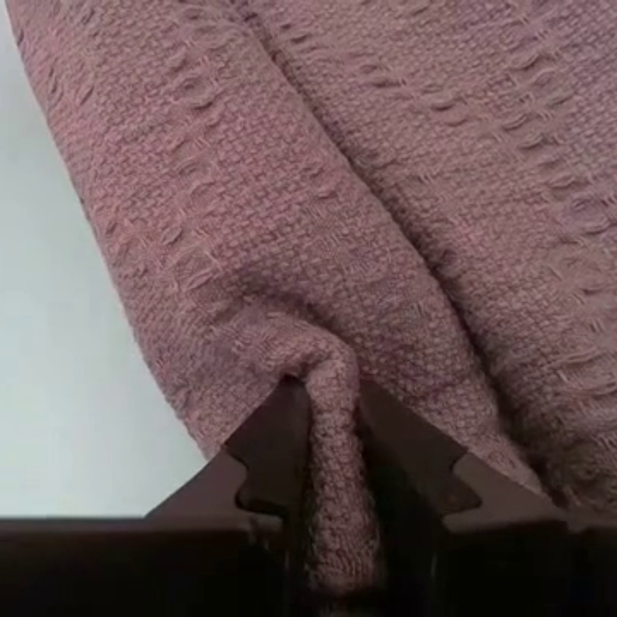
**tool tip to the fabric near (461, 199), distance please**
around 60mm

